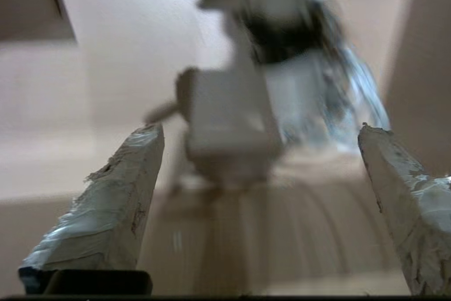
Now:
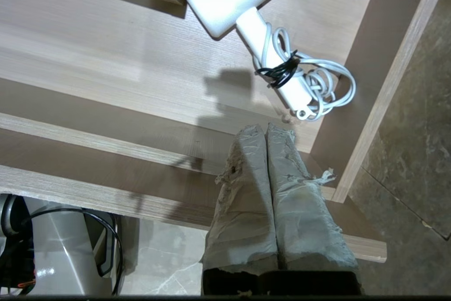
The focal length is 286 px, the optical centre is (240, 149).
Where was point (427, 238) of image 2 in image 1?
out of view
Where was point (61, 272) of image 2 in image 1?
out of view
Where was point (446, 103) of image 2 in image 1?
out of view
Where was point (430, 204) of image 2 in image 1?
out of view
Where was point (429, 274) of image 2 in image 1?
out of view
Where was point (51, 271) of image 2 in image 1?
out of view
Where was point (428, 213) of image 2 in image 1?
out of view
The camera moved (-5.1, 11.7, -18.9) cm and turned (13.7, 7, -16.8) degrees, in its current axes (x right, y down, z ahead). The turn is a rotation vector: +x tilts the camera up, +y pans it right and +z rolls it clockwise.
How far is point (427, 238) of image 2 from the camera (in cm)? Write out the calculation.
Match in image 1: out of view, so can't triangulate
Depth by eye ~ 35.0 cm
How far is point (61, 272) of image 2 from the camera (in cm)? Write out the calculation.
Match in image 1: out of view, so can't triangulate
Depth by eye ~ 53.6 cm
